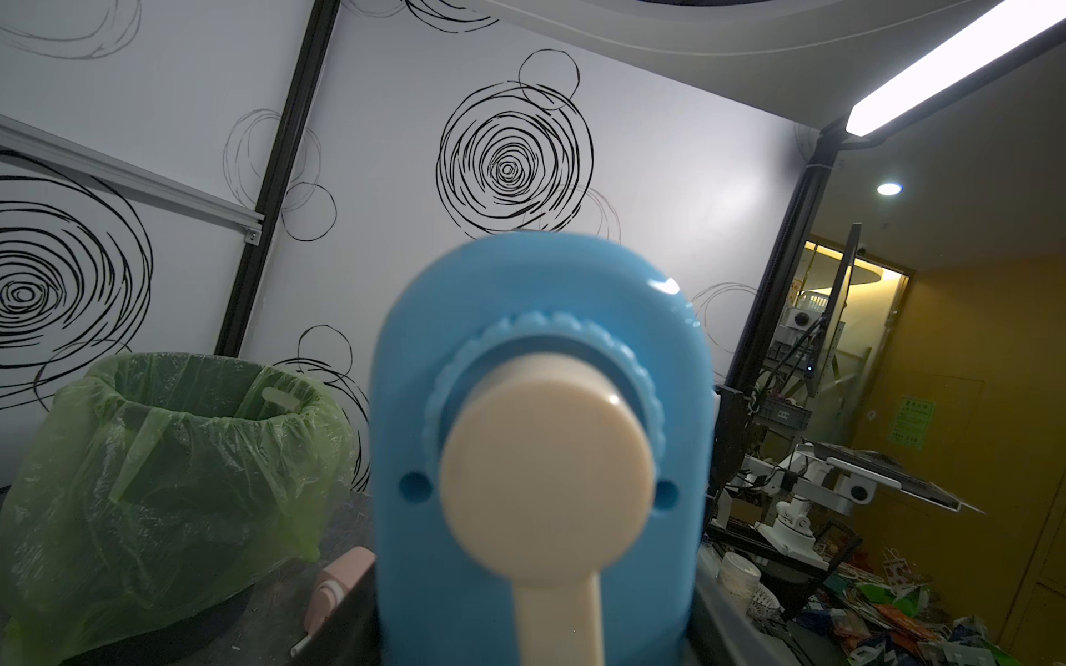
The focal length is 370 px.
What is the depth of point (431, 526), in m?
0.060
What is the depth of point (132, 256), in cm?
57.5
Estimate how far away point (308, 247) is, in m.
0.790
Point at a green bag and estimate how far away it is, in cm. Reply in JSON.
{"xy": [172, 479], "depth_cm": 29.9}
